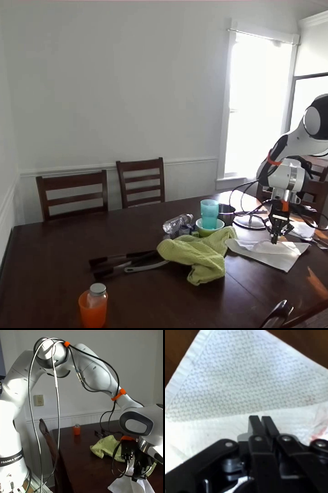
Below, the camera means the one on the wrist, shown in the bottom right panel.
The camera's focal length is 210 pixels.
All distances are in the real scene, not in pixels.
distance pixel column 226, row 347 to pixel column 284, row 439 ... 12.3 centimeters
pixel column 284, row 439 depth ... 13.1 centimeters
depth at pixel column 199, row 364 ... 20.7 centimeters
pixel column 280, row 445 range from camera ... 12.4 centimeters
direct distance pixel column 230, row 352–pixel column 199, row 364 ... 3.4 centimeters
